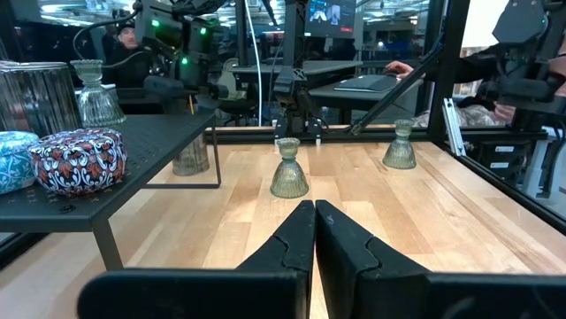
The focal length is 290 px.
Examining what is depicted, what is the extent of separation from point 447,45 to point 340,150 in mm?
344

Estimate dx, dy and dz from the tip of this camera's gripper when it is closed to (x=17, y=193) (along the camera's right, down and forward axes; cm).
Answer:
(-22.5, 0.6, 11.7)

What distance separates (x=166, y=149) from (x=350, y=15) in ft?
6.929

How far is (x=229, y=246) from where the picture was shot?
1.248 ft

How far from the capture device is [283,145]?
484 millimetres

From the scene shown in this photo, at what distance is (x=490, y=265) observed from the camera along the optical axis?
1.113ft

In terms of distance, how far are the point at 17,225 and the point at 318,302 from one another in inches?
10.26

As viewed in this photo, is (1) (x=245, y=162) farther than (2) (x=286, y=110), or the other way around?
(2) (x=286, y=110)

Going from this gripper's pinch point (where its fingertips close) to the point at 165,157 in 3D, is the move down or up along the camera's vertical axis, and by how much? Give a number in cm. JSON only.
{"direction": "up", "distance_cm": 2.4}

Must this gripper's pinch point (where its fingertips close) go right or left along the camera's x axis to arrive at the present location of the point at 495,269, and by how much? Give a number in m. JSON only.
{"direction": "right", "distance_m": 0.237}

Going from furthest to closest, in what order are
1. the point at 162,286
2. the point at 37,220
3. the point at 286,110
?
the point at 286,110 → the point at 37,220 → the point at 162,286

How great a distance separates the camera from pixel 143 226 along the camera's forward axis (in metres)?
0.429

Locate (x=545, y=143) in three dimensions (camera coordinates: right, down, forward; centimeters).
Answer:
(59.7, -4.4, 65.1)

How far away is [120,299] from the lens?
1.42 inches

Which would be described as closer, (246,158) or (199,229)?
(199,229)

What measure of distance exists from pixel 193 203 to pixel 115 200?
0.269 m

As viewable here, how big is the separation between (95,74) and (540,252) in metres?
0.673

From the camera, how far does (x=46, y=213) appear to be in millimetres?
199

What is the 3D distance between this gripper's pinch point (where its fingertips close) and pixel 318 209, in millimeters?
15

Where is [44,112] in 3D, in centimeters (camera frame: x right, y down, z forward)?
(-26.6, -5.4, 31.3)

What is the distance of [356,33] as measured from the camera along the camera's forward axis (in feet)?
6.973

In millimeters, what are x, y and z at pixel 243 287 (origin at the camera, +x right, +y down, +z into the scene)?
(-5, 15, 35)

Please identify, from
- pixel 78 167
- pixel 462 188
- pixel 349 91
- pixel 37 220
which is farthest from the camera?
pixel 349 91

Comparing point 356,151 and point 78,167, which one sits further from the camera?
point 356,151

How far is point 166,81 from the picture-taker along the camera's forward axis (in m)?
0.498

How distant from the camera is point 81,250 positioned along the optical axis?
38.2 cm

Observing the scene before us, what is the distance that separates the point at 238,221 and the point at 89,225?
0.253 meters
